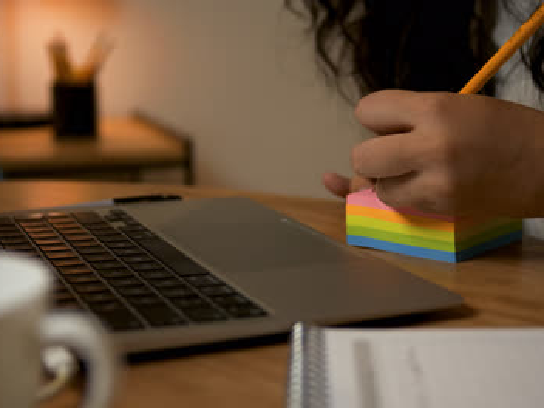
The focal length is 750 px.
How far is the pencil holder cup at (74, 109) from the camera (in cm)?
195.6
